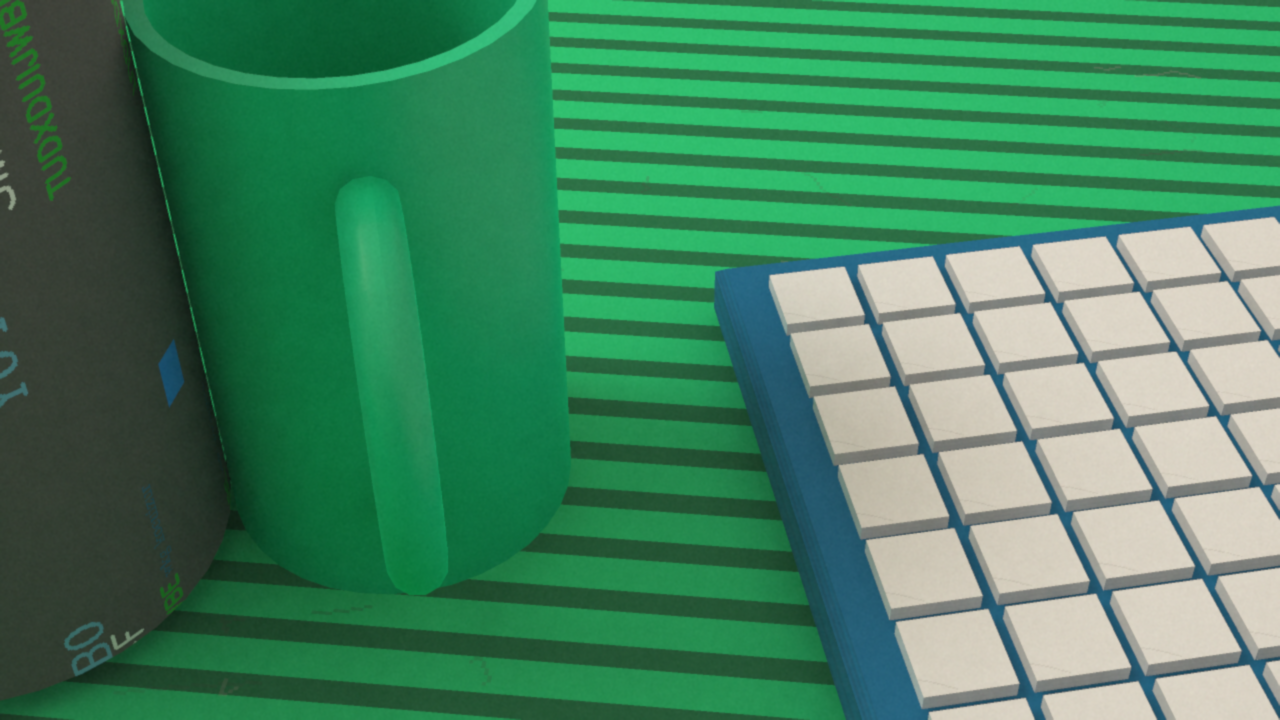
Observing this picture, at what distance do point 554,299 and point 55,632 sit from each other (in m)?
0.101

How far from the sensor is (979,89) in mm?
450

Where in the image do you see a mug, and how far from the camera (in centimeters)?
[283, 283], 27.8 centimeters

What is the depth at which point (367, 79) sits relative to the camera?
0.836ft

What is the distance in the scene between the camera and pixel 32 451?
27.2 centimetres

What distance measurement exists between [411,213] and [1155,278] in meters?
0.170

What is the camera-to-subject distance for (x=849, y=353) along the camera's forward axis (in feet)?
1.140

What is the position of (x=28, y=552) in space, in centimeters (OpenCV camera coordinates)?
(-9.8, 3.1, 28.2)

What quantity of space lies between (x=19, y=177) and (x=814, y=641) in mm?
155

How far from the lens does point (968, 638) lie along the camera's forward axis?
11.53 inches

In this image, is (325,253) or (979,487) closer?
(325,253)

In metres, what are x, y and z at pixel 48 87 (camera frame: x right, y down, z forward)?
(-0.082, -0.038, 0.246)

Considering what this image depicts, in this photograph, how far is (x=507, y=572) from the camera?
1.075ft

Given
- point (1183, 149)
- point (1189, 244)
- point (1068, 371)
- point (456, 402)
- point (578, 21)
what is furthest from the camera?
point (578, 21)

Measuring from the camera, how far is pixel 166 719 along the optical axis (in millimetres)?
303

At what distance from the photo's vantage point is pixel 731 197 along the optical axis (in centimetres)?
41.6

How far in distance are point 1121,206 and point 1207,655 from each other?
0.491ft

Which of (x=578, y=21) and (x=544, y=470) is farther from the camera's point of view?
(x=578, y=21)
